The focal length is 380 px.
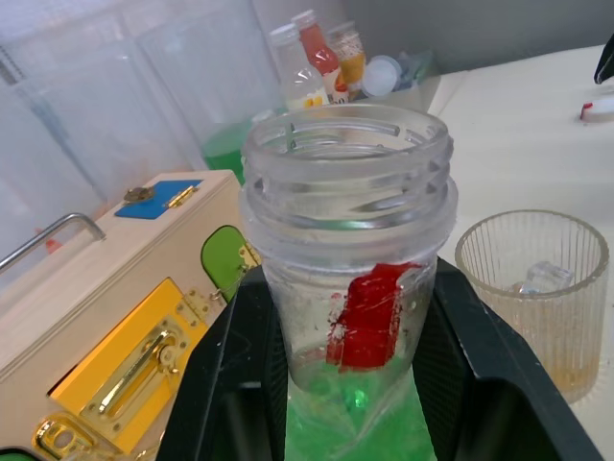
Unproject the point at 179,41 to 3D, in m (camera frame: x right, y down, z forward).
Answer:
(-0.152, -0.226, 0.450)

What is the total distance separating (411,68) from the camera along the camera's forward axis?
682 millimetres

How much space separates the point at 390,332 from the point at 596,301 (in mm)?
183

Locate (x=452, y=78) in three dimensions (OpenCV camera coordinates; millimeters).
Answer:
(265, -277, 685)

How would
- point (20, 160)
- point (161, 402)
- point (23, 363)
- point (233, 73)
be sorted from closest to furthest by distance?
point (23, 363)
point (161, 402)
point (20, 160)
point (233, 73)

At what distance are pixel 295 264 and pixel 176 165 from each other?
438 millimetres

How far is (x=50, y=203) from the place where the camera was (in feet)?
1.246

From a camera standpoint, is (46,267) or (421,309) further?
(46,267)

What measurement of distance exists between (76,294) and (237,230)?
12.8 centimetres

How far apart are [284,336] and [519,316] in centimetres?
15.2

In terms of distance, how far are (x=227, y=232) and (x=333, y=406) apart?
25.5 cm

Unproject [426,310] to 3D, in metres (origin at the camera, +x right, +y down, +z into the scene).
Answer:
(0.022, 0.015, 0.069)

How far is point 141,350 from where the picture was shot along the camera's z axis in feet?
0.884

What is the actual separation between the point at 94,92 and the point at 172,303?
24.2cm

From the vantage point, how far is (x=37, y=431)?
0.752 ft

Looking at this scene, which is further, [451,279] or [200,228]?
[200,228]

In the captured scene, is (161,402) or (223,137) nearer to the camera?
(161,402)

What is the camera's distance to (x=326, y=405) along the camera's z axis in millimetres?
78

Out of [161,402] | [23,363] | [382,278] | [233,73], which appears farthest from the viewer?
[233,73]

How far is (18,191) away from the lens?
0.370m

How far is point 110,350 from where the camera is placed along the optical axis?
254 millimetres

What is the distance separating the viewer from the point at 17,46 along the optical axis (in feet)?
1.649

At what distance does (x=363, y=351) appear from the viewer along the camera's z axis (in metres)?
0.066
